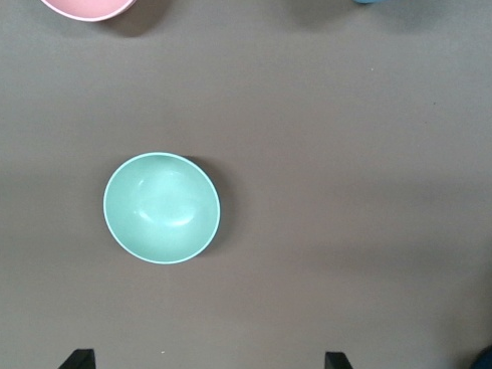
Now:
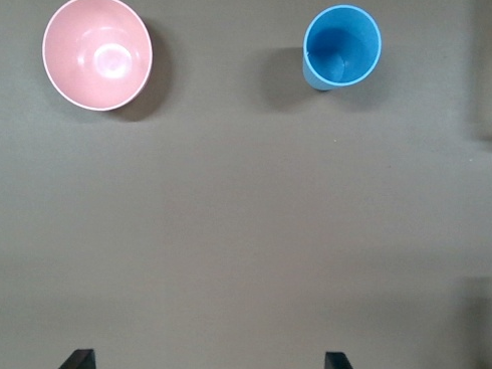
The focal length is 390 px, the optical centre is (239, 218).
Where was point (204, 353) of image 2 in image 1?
[210, 302]
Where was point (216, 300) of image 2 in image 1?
[224, 247]
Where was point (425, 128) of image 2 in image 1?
[484, 56]
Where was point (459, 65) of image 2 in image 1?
out of view
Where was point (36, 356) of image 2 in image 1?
[33, 298]
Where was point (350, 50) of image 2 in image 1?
out of view
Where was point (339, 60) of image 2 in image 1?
out of view
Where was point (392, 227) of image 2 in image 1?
[428, 175]
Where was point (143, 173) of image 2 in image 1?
[142, 102]
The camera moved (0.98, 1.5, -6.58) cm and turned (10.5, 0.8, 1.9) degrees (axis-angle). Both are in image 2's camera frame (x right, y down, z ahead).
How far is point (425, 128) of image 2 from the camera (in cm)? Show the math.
Same point in image 1: (484, 56)
Lens distortion: small
With the camera's turn undone = (484, 56) rotated by (-10.5, -0.8, -1.9) degrees = (459, 128)
Disparity in x = 459 - 425 = 34 px
Pixels from centre = 459 - 239 = 220 px
Depth = (focal length * move right - pixels from centre * move ahead) / disparity = (390 * 0.98 - 220 * (-6.58)) / 34 = (382.2 - (-1447.6)) / 34 = 1829.8 / 34 = 53.8 cm
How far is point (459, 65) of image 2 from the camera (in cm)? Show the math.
Same point in image 1: out of view, so can't triangulate
Depth by eye ~ 51.6 cm
